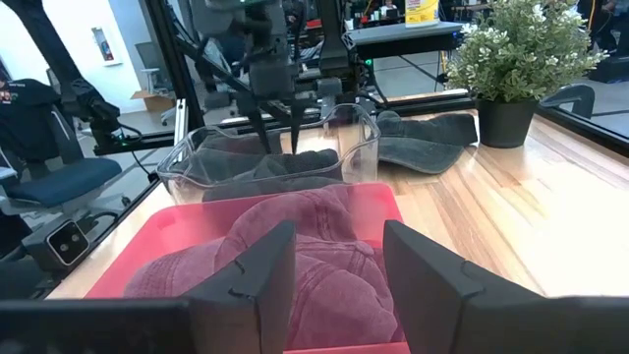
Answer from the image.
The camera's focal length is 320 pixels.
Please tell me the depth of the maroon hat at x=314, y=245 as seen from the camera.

about 23.8 cm

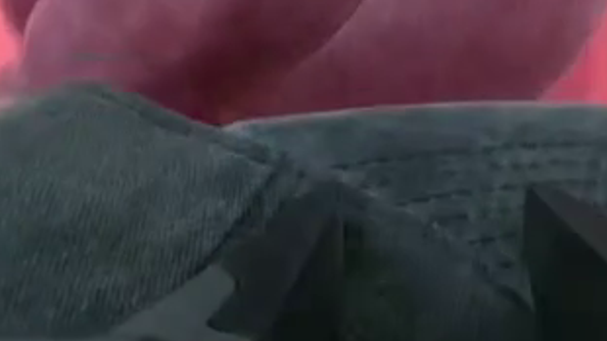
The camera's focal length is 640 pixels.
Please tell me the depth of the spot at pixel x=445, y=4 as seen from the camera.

about 20.0 cm

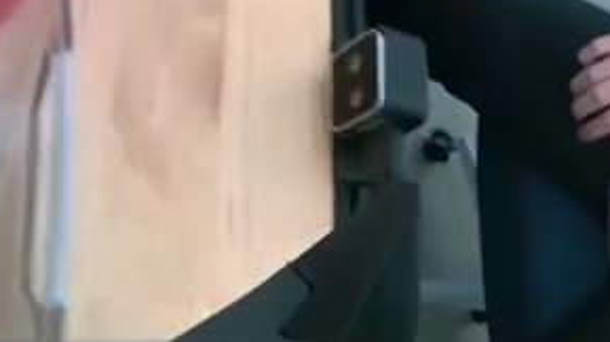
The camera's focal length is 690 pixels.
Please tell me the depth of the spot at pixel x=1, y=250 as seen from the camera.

about 30.0 cm

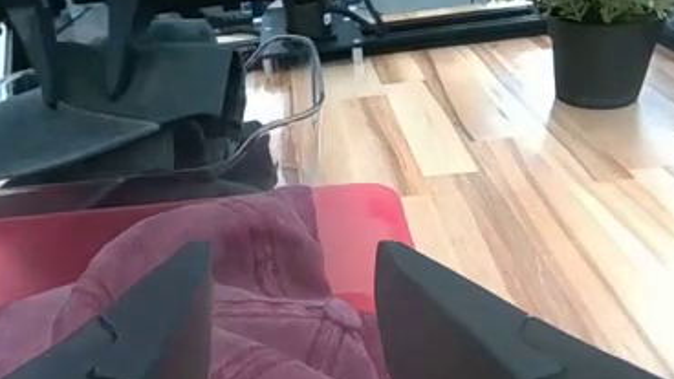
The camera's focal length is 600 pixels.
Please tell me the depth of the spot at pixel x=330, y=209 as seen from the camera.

about 31.4 cm

